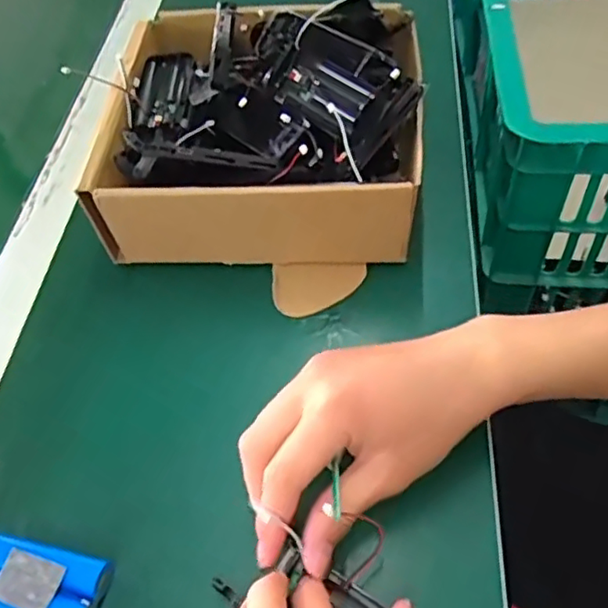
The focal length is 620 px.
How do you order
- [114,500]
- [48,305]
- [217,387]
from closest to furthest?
1. [114,500]
2. [217,387]
3. [48,305]

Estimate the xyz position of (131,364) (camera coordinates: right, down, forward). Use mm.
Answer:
(-107, 37, 382)

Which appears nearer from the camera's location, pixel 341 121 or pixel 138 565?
pixel 138 565

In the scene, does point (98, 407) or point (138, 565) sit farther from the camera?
point (98, 407)

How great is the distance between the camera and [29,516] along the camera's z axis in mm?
324

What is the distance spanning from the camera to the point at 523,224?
462 mm

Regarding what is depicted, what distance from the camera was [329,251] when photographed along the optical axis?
41.1cm

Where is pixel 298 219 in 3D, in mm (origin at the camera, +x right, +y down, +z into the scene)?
(-3, -53, 385)

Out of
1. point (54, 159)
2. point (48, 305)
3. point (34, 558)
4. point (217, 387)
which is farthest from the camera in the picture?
point (54, 159)

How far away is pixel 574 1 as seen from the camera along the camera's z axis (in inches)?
28.24

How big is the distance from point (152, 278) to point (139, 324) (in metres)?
0.038

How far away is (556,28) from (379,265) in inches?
19.42

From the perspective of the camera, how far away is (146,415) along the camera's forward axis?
363mm

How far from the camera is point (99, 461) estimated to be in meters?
0.344

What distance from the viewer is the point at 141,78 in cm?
45.3

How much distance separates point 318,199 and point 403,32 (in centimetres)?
19.0

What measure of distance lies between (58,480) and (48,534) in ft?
0.092

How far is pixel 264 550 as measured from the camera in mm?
294

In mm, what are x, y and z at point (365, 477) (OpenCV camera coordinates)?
(29, 82, 291)

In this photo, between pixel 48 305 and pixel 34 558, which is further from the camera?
pixel 48 305

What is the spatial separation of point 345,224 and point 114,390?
0.571 ft

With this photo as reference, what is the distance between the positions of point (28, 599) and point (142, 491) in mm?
73

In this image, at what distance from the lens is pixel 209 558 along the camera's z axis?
322mm
